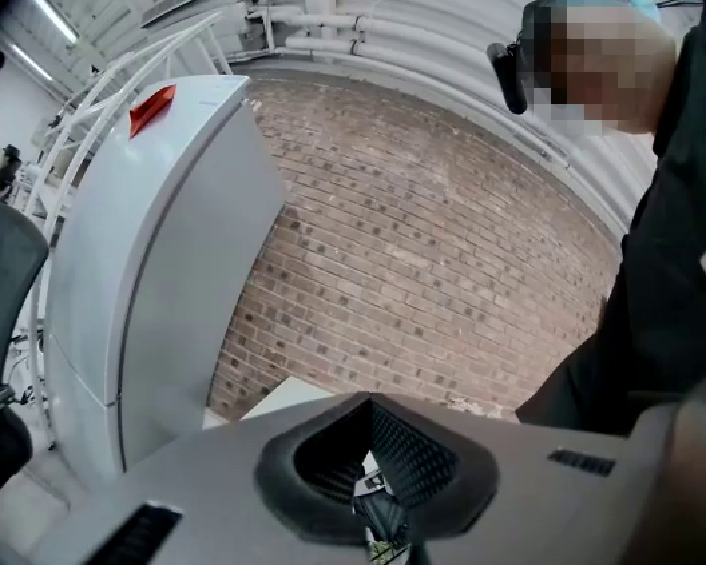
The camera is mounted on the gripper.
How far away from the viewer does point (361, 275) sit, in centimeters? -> Seen from the camera, point (361, 275) lies at a depth of 88.8 cm.
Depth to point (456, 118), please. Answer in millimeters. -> The camera sees point (456, 118) at a depth of 1026 mm.
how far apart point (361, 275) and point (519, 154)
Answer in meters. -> The Euclidean distance from point (361, 275) to point (519, 154) measures 1.382 m.
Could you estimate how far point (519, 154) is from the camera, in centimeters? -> The distance from the camera to point (519, 154) is 99.8 cm.
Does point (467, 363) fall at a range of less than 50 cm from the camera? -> Nope.
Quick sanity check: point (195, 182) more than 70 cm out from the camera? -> Nope.
